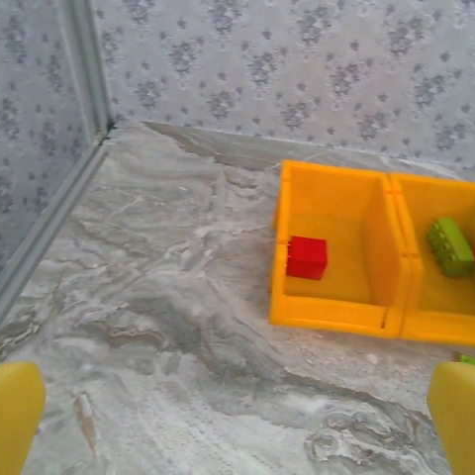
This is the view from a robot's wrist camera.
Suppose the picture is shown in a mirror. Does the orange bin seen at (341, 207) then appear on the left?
yes
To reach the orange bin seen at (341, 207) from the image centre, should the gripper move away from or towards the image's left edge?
away from
